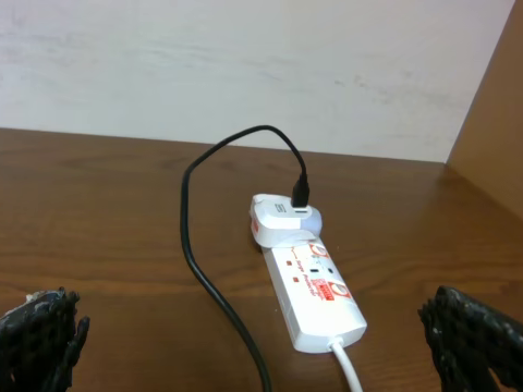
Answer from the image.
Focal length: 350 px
Input: Identify whether the white adapter @ (x=279, y=218) is left or right of the gripper in the image. Format: JSON
Output: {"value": "right"}
Input: how much further forward from the fingertips to the socket @ (x=313, y=289)
Give it in inches. Format: JSON
Output: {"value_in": 7}
Input: How far does the white adapter @ (x=279, y=218) lie from the point of view of this shot, in inches? Format: JSON
Output: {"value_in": 14}
Input: to reach the socket @ (x=313, y=289) do the jaws go right? Format: JSON
Output: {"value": true}
